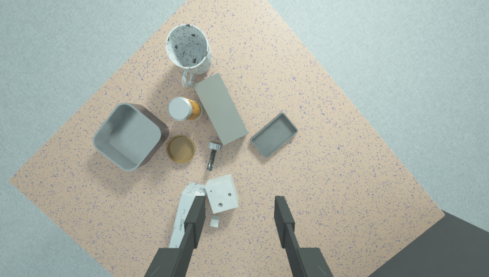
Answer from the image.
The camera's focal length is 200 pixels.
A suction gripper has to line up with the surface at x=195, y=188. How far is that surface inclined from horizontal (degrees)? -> 90
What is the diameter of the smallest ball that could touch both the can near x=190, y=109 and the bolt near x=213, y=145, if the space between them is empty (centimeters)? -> 7
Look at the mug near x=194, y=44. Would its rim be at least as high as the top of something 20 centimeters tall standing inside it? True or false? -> false
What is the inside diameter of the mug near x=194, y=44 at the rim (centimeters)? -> 9
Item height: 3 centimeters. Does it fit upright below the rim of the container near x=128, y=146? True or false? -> true
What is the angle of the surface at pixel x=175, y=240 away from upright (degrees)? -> 90
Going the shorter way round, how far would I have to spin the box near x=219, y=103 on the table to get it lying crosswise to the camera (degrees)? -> 64
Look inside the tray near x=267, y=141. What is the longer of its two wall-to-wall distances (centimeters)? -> 12
